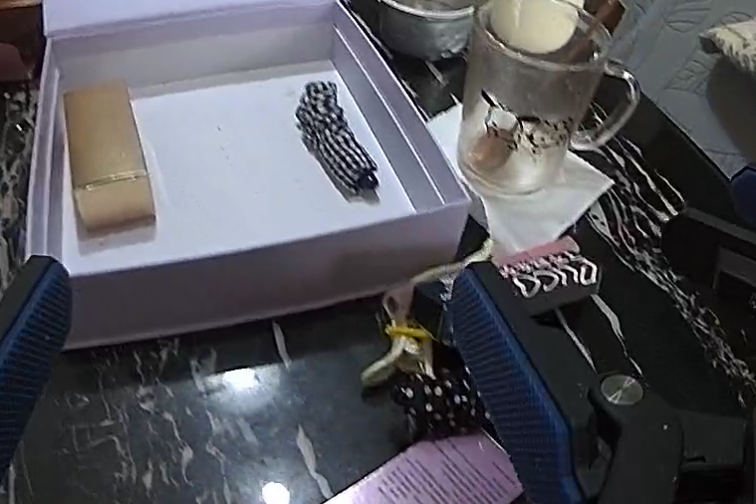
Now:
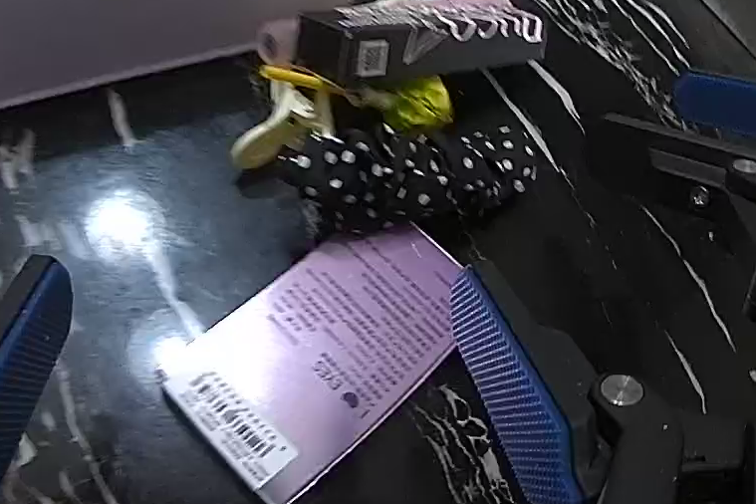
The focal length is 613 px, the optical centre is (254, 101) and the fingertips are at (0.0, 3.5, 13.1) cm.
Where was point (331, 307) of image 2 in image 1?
[419, 483]
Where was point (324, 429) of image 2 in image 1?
out of view
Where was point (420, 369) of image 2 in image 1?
out of view
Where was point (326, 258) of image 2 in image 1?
[419, 451]
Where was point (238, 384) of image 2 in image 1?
out of view
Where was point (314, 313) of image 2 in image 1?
[408, 486]
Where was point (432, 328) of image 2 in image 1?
[485, 498]
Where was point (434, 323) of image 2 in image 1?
[487, 494]
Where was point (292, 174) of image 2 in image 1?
[401, 399]
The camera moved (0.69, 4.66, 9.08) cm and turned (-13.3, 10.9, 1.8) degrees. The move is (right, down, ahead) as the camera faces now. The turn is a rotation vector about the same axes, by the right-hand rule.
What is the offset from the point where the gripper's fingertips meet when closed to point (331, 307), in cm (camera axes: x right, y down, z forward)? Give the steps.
Same point in image 1: (419, 483)
Lens distortion: too large to triangulate
Depth by eye ~ 16.3 cm
Right of the camera ~ 2.1 cm
Down from the camera ~ 5.7 cm
From the fingertips = (right, down, depth) - fingertips = (2.1, 5.7, 16.3) - (0.0, 3.5, 13.1) = (2.1, 2.2, 3.2) cm
If I closed now, would that point be between the fingertips? no
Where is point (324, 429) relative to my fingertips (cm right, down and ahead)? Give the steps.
Same point in image 1: out of view, so can't triangulate
Depth by eye ~ 14.0 cm
Right of the camera ~ 1.8 cm
Down from the camera ~ 8.4 cm
From the fingertips = (right, down, depth) - fingertips = (1.8, 8.4, 14.0) - (0.0, 3.5, 13.1) = (1.8, 4.9, 0.9) cm
If I closed now, would that point be between the fingertips? no
